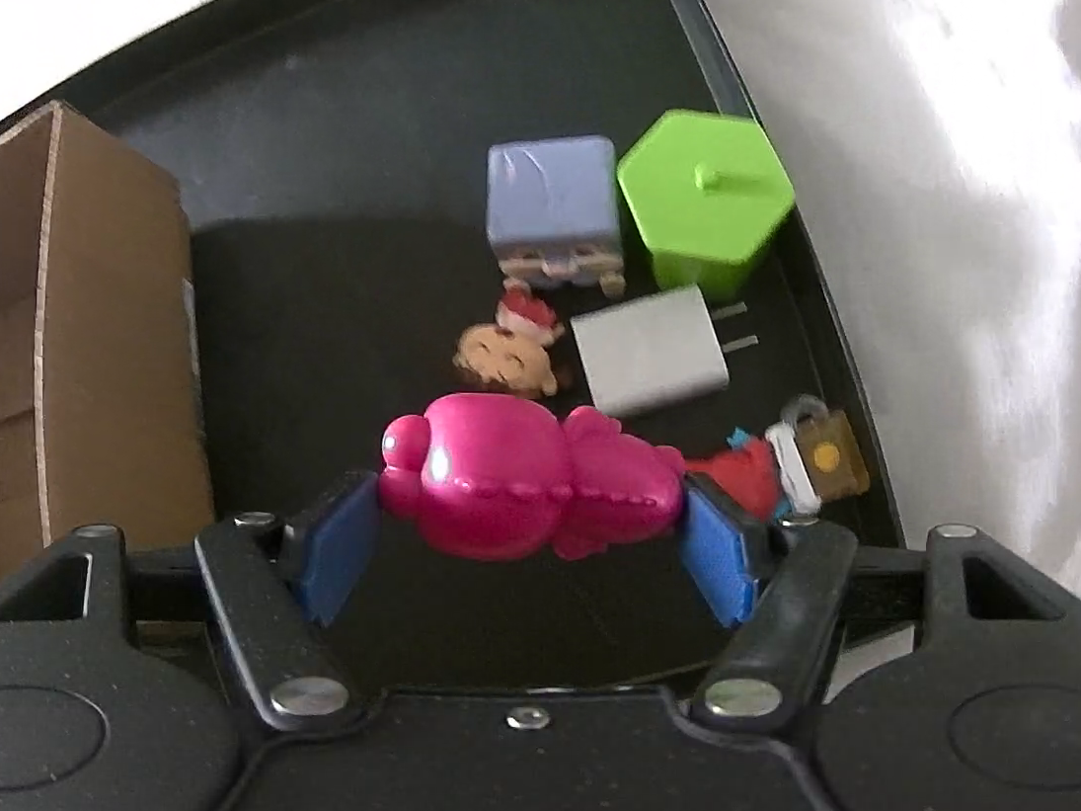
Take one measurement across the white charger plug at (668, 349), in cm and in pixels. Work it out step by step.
Actual span ≈ 3.8 cm
Endpoints: (652, 295), (683, 399)
Span in pixels = √((683 − 652)² + (399 − 295)²) = 109 px
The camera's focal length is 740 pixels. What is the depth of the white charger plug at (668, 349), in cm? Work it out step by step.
Distance = focal length × actual span / span in pixels = 740 × 3.8 / 109 = 25.8 cm
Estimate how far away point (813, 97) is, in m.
0.288
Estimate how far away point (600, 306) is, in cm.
28.0
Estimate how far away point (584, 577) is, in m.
0.245
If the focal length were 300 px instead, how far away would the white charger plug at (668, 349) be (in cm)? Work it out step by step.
Distance = focal length × actual span / span in pixels = 300 × 3.8 / 109 = 10.5 cm
